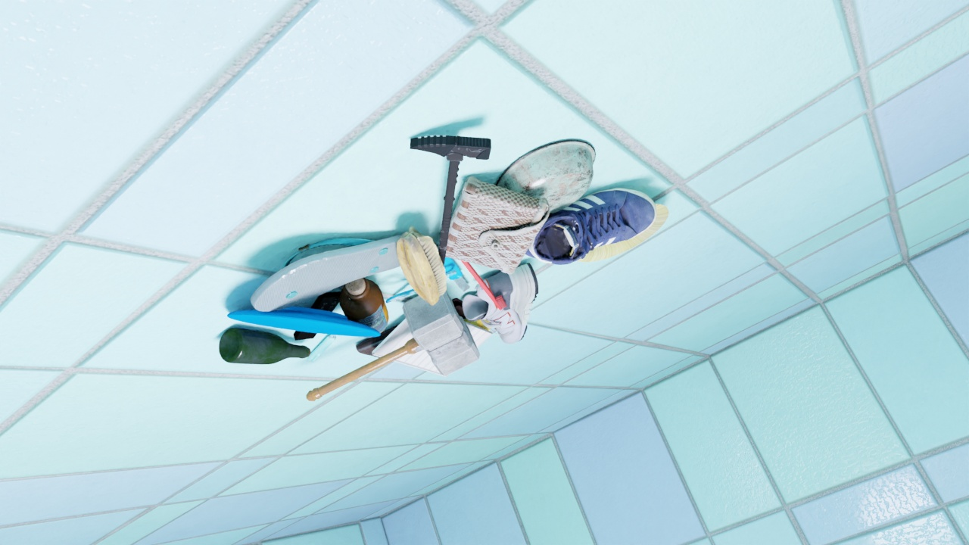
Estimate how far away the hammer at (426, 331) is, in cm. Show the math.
Edges: (307, 392), (477, 358)
True size parallel to the image plane ~ 31.6 cm
Apparent size = sqrt((477 - 307)**2 + (392 - 358)**2) = 173 px
Focal length ~ 690 px
Distance = focal length * true size / apparent size = 690 * 31.6 / 173 = 126.0 cm
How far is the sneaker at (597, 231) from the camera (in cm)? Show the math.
Edges: (526, 252), (664, 206)
True size parallel to the image plane ~ 22.3 cm
Apparent size = sqrt((664 - 526)**2 + (252 - 206)**2) = 145 px
Distance = focal length * true size / apparent size = 690 * 22.3 / 145 = 106.1 cm
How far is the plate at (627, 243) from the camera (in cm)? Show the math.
Edges: (586, 262), (664, 205)
True size parallel to the image plane ~ 17.1 cm
Apparent size = sqrt((664 - 586)**2 + (262 - 205)**2) = 97 px
Distance = focal length * true size / apparent size = 690 * 17.1 / 97 = 121.6 cm
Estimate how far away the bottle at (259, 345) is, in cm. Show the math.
Edges: (219, 343), (310, 350)
True size parallel to the image plane ~ 15.3 cm
Apparent size = sqrt((310 - 219)**2 + (350 - 343)**2) = 91 px
Distance = focal length * true size / apparent size = 690 * 15.3 / 91 = 116.0 cm
